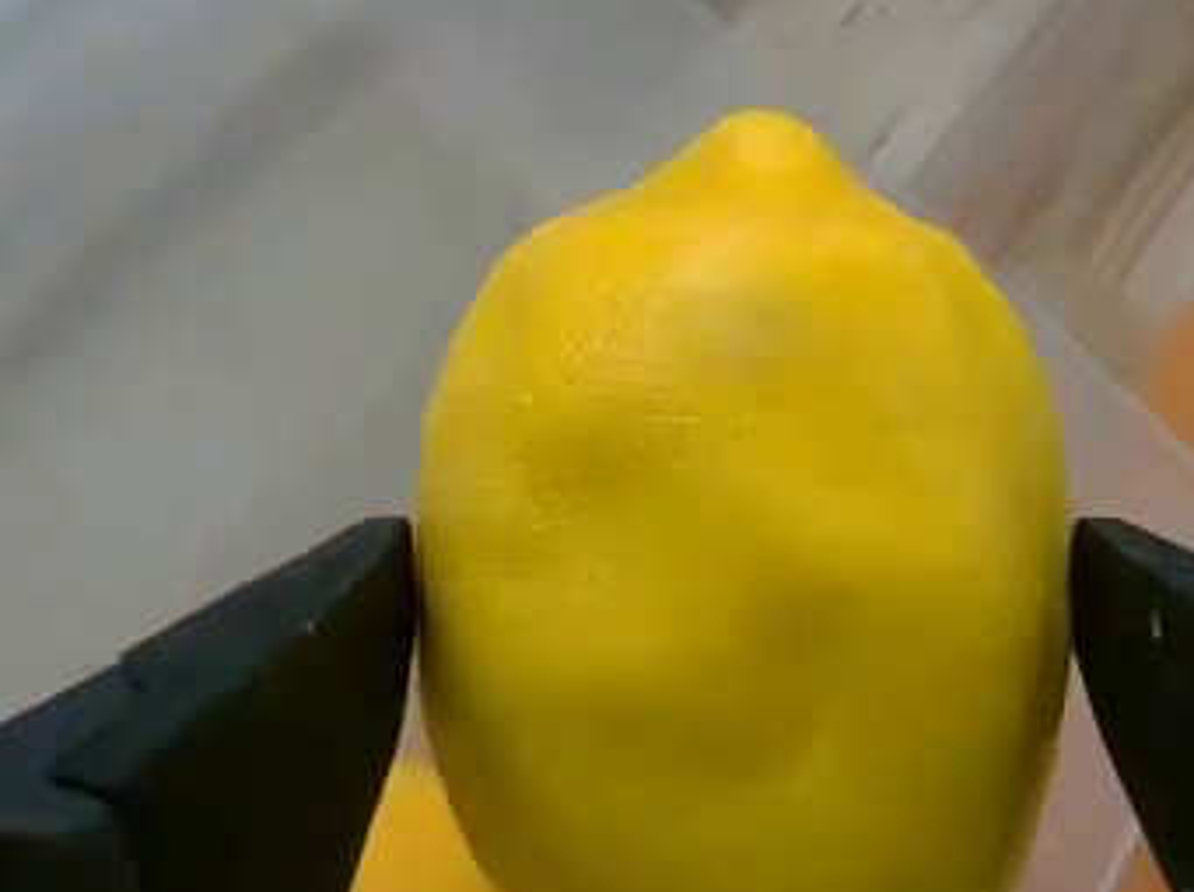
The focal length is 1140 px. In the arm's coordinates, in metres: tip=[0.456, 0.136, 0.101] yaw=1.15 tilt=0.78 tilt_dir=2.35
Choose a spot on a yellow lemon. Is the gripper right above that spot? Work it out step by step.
Yellow lemon: at (744, 547)
Going straight down, the gripper lands at: (756, 577)
Gap right in the picture ≈ -0.010 m
Gap up in the picture ≈ -0.001 m
Picture right, in the arm's axes = (cos(yaw), sin(yaw)) = (cos(1.15), sin(1.15)) = (0.408, 0.913)
Picture up, in the arm's axes = (-sin(yaw), cos(yaw)) = (-0.913, 0.408)
Move = gap right × picture right + gap up × picture up = -0.010 × (0.408, 0.913) + (-0.001) × (-0.913, 0.408) = (-0.003, -0.010) m
Target = tip + move = (0.456, 0.136) + (-0.003, -0.010) = (0.453, 0.126) m
Length of the move = √((-0.003)² + (-0.010)²) = 0.010 m
Lined up (within 0.02 m)? 0.010 < 0.02, so yes
